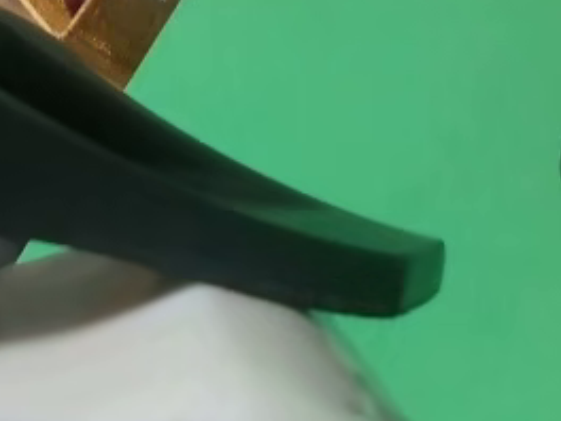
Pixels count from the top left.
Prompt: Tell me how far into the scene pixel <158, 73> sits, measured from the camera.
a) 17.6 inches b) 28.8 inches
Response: b

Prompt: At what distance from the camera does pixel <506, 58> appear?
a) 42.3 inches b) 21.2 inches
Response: b

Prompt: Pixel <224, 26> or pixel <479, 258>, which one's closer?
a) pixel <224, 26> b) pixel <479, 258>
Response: b

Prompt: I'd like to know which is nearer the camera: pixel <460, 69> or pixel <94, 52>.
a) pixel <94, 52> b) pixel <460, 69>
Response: b

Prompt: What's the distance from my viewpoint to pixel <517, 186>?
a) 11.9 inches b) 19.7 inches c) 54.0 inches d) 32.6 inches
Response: b

